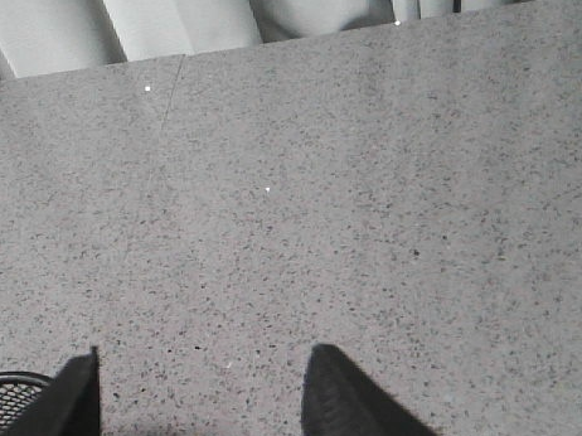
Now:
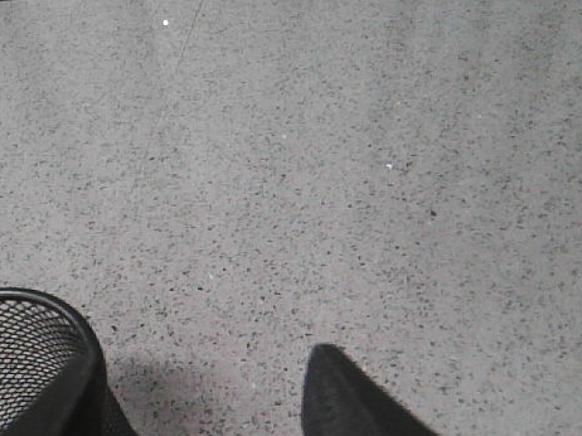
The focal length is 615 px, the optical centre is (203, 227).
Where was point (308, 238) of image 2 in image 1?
[297, 288]
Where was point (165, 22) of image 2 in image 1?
[147, 88]
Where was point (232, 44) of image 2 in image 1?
[212, 103]
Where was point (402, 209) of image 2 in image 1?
[386, 251]
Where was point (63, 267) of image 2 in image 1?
[64, 338]
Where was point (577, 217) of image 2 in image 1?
[556, 244]
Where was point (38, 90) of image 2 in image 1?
[30, 164]
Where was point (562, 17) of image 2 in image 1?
[524, 48]
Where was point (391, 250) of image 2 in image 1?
[378, 292]
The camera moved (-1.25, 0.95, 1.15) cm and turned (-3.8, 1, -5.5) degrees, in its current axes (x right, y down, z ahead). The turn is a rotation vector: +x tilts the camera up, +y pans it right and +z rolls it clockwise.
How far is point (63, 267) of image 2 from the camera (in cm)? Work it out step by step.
Same point in image 1: (64, 338)
Lens distortion: small
With the camera's turn undone = (64, 338) rotated by (3.8, -1, 5.5) degrees = (46, 283)
Disparity in x = 46 - 63 = -17 px
Pixels from centre = 46 - 203 = -157 px
Depth = (focal length × move right - pixels from centre × move ahead) / disparity = (615 × (-1.25) - (-157) × 1.15) / (-17) = (-768.75 - (-180.55)) / (-17) = -588.2 / (-17) = 34.6 cm
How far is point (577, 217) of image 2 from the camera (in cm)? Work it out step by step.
Same point in image 1: (556, 244)
Lens distortion: small
With the camera's turn undone = (556, 244) rotated by (3.8, -1, 5.5) degrees = (540, 236)
Disparity in x = 540 - 577 = -37 px
Pixels from centre = 540 - 203 = 337 px
Depth = (focal length × move right - pixels from centre × move ahead) / disparity = (615 × (-1.25) - 337 × 1.15) / (-37) = (-768.75 - 387.55) / (-37) = -1156.3 / (-37) = 31.3 cm
